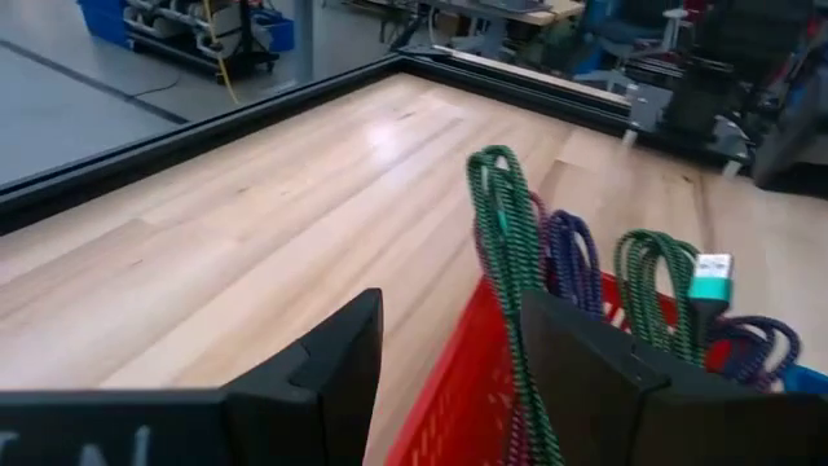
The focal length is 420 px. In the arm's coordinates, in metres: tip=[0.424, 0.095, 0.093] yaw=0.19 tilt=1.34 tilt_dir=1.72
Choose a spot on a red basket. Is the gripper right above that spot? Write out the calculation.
Red basket: at (453, 381)
Where the gripper would land: (429, 405)
Offset right in the picture ~ 0.011 m
Offset up in the picture ~ 0.017 m
Picture right, in the arm's axes = (cos(yaw), sin(yaw)) = (cos(0.19), sin(0.19)) = (0.982, 0.189)
Picture up, in the arm's axes = (-sin(yaw), cos(yaw)) = (-0.189, 0.982)
Move = offset right * picture right + offset up * picture up = 0.011 * (0.982, 0.189) + 0.017 * (-0.189, 0.982) = (0.008, 0.019) m
Target = tip + move = (0.424, 0.095) + (0.008, 0.019) = (0.432, 0.114) m
Distance to move = sqrt(0.008**2 + 0.019**2) = 0.021 m
Lined up (within 0.02 m)? 0.021 >= 0.02, so no
